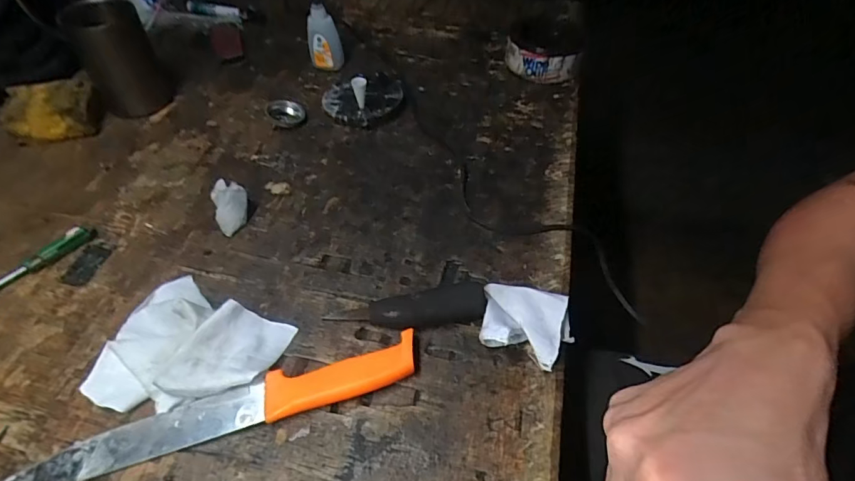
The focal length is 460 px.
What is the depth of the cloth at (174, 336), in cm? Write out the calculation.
Edges: (79, 390), (297, 330)
Actual size ≈ 17.3 cm
Size in the image = √((297 − 79)² + (390 − 330)²) = 226 px
Distance = focal length × actual size ÷ size in the image = 460 × 17.3 ÷ 226 = 35.2 cm
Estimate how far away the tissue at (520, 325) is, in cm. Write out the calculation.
Edges: (478, 337), (573, 337)
Actual size ≈ 7.6 cm
Size in the image = 573 − 478 = 95 px
Distance = focal length × actual size ÷ size in the image = 460 × 7.6 ÷ 95 = 36.8 cm
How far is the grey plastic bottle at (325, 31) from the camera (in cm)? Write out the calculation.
Edges: (315, 0), (330, 71)
Actual size ≈ 9.4 cm
Size in the image = √((330 − 315)² + (71 − 0)²) = 73 px
Distance = focal length × actual size ÷ size in the image = 460 × 9.4 ÷ 73 = 59.2 cm
